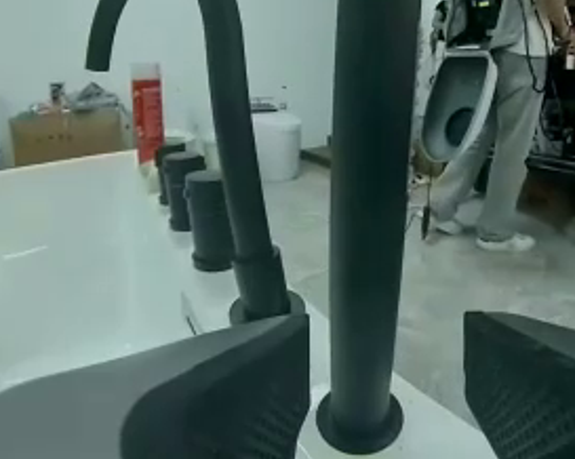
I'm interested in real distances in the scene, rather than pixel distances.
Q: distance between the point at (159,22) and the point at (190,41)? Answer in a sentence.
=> The vector from the point at (159,22) to the point at (190,41) has a length of 39 cm.
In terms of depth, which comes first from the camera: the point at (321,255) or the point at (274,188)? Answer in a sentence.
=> Depth-wise, of the point at (321,255) and the point at (274,188), the nearer is the point at (321,255).
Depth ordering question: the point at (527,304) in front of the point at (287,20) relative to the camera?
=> yep
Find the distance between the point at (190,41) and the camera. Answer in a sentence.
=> The point at (190,41) appears at a camera distance of 317 cm.
